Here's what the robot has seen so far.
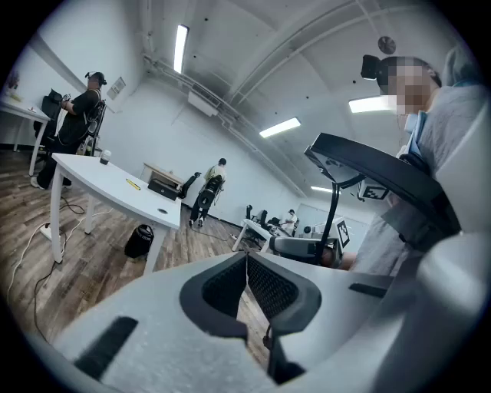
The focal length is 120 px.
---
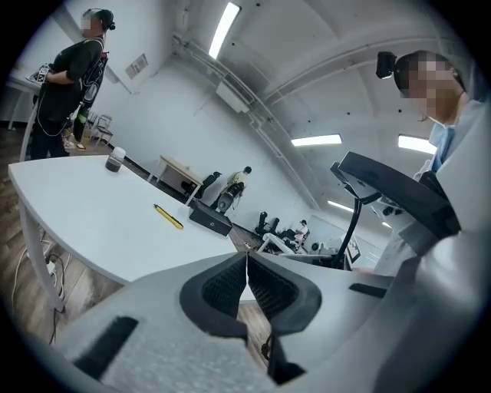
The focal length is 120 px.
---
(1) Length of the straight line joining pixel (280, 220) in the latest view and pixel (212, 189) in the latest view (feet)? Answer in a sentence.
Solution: The segment joining pixel (280, 220) in the latest view and pixel (212, 189) in the latest view has a length of 10.4 ft.
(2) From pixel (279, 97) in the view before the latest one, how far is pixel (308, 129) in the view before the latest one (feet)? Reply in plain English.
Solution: Straight-line distance, pixel (279, 97) in the view before the latest one to pixel (308, 129) in the view before the latest one: 3.9 ft.
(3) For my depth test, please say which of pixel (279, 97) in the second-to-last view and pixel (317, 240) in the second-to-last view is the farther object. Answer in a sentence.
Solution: Comparing pixel (317, 240) in the second-to-last view and pixel (279, 97) in the second-to-last view, the more distant object is pixel (279, 97) in the second-to-last view.
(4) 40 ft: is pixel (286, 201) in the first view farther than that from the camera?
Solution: No.
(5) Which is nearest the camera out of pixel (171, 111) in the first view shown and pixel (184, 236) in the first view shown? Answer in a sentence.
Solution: The nearer to the camera, of pixel (171, 111) in the first view shown and pixel (184, 236) in the first view shown, is pixel (184, 236) in the first view shown.
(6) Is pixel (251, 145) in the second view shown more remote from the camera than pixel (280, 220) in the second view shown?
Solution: No.
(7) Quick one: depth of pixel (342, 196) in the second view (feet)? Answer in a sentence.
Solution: Pixel (342, 196) in the second view has a depth from the camera of 14.0 ft.
